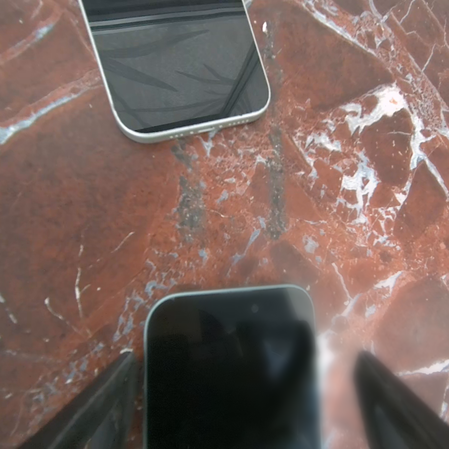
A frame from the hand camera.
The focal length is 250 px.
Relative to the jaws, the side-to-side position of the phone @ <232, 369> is 0.5 cm to the left.
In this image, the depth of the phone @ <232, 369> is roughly 10.3 cm.
